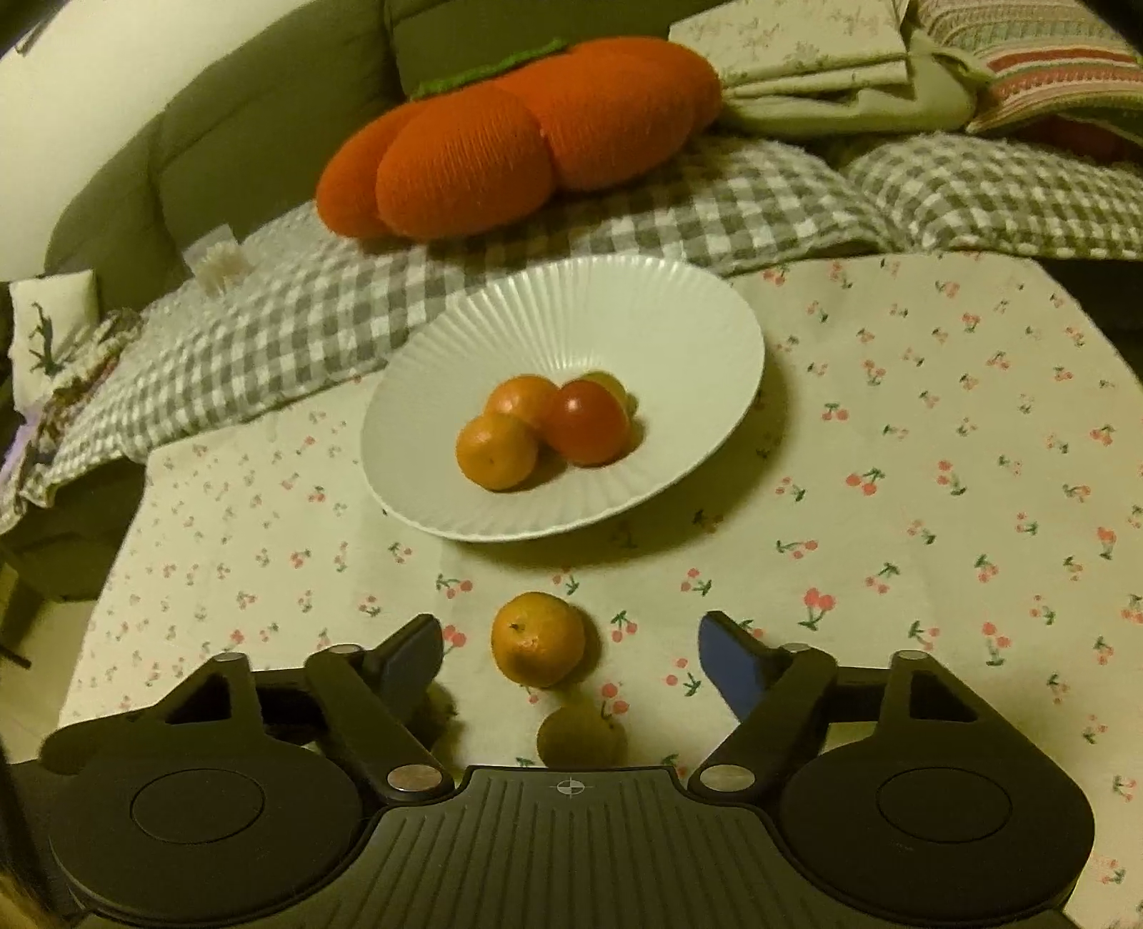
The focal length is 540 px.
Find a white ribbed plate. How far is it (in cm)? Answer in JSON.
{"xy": [572, 308], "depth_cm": 31.6}
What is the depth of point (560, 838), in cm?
4.8
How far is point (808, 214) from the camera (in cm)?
30.0
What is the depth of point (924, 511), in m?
0.193
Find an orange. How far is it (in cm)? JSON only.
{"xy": [538, 638], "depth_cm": 18.6}
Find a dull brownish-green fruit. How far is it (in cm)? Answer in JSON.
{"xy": [583, 737], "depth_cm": 16.6}
